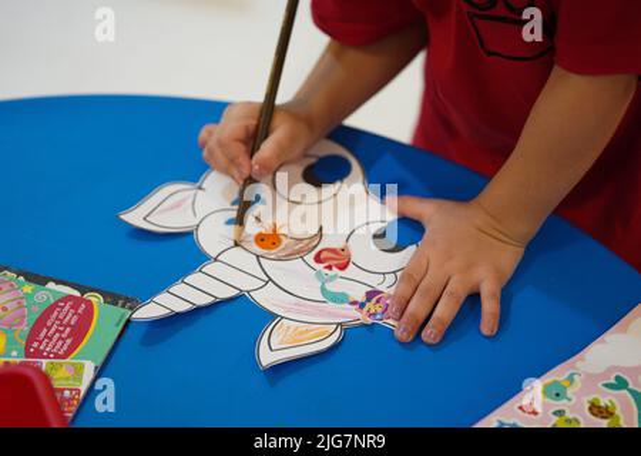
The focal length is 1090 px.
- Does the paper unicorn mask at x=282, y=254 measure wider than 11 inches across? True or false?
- false
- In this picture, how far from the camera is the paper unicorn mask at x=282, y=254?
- 33.8 inches
